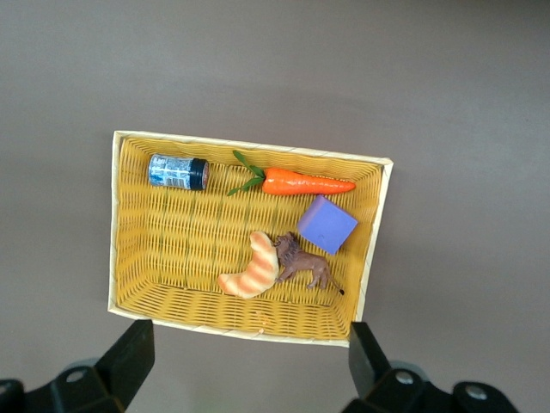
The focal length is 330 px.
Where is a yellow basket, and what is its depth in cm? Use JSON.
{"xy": [176, 237], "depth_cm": 54.7}
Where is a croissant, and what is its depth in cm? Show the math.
Position in the image: (247, 284)
Edge pixels: (235, 294), (273, 244)
Size in the image = sqrt((273 - 235)^2 + (294 - 244)^2) = 63 px
Physical size ≈ 10.2 cm
Depth = focal length * physical size / size in the image = 330 * 10.2 / 63 = 53.4 cm
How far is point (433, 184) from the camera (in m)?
0.524
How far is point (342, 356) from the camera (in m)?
0.581
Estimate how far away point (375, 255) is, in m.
0.546
